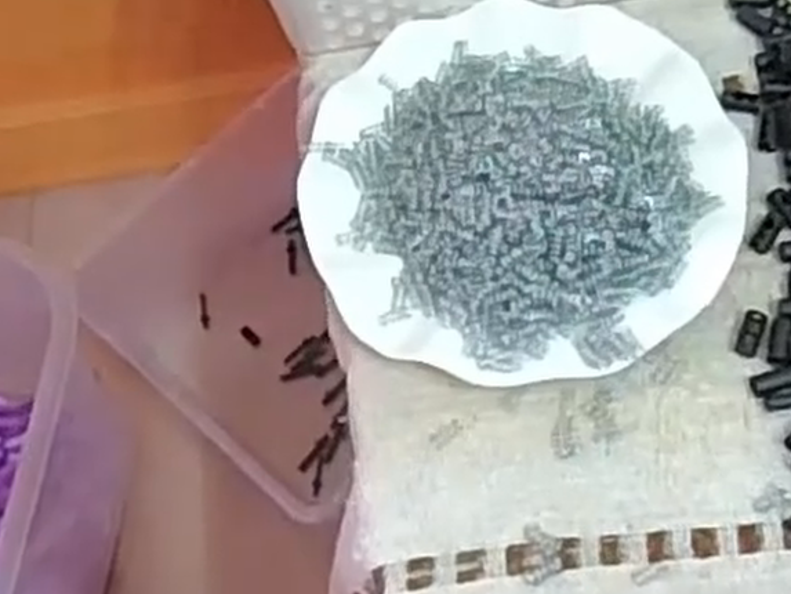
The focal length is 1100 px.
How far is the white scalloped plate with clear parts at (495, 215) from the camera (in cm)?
46.0
